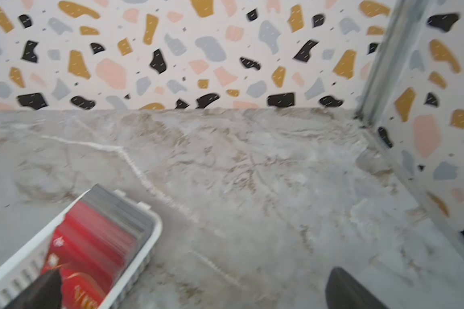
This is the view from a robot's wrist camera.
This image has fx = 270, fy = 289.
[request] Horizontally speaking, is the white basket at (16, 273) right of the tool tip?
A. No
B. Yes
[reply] A.
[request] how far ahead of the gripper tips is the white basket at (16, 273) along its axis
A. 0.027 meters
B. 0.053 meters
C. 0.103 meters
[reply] C.
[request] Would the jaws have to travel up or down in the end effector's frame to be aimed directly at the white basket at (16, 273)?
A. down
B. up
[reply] A.
